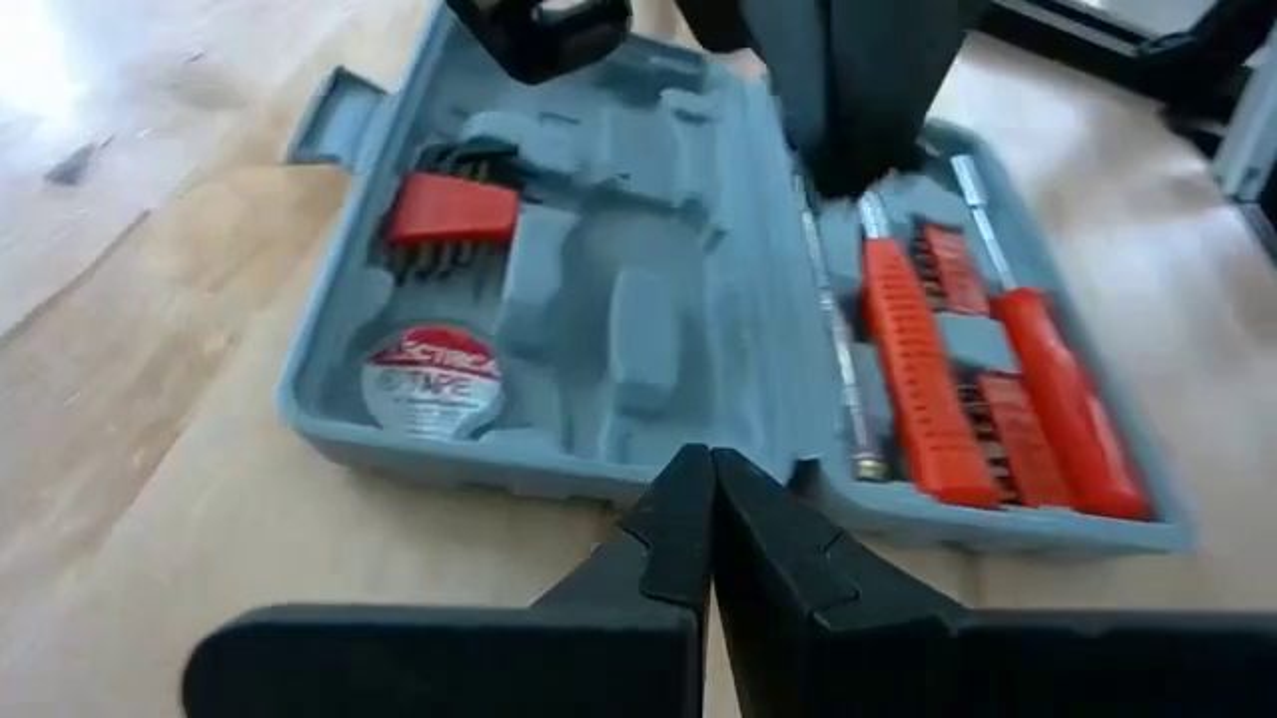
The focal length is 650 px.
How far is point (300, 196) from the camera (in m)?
0.200
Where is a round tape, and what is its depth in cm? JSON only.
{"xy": [431, 373], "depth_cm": 16.5}
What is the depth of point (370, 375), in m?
0.162
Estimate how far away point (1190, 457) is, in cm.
24.3
